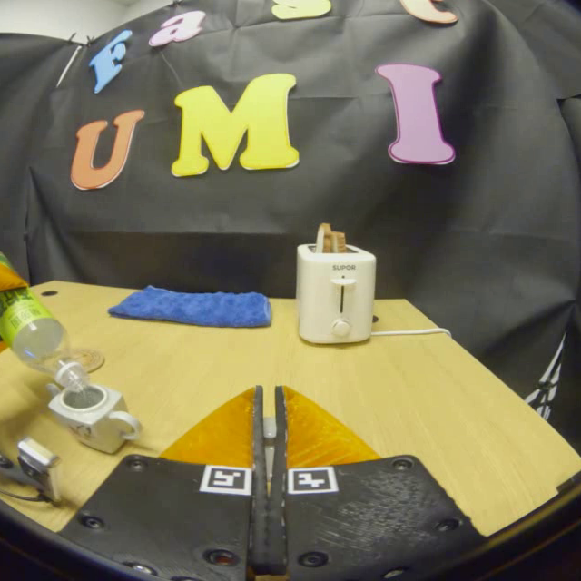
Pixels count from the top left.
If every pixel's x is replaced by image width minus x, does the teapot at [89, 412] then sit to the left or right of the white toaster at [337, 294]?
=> Right
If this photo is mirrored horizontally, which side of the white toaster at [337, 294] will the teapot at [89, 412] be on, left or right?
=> Right
